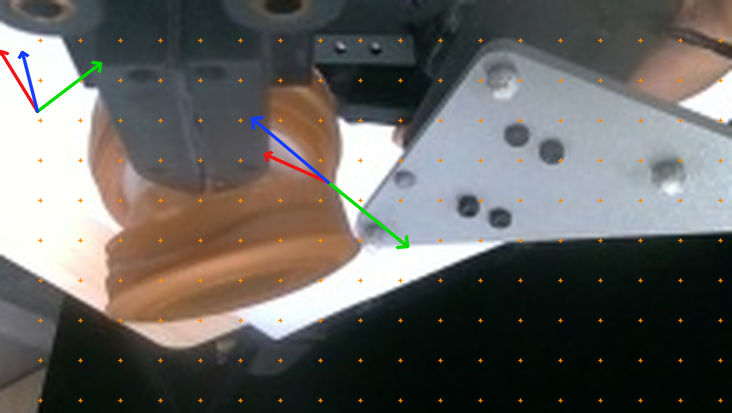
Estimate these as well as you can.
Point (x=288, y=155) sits 0.122 m from the camera.
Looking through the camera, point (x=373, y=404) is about 1.317 m away.
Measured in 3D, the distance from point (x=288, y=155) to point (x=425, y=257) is 0.450 m.
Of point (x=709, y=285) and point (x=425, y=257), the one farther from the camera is point (x=709, y=285).
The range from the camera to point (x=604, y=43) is 0.181 m.
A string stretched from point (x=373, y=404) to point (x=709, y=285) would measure 0.551 m.
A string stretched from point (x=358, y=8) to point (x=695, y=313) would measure 1.044 m.
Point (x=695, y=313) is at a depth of 1.124 m.
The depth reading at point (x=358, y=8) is 0.206 m.
